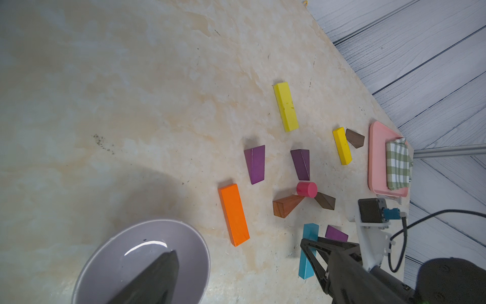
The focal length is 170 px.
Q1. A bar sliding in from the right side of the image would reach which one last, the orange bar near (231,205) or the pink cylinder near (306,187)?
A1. the orange bar

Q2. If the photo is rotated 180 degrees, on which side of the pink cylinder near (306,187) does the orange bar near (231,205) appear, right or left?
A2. right

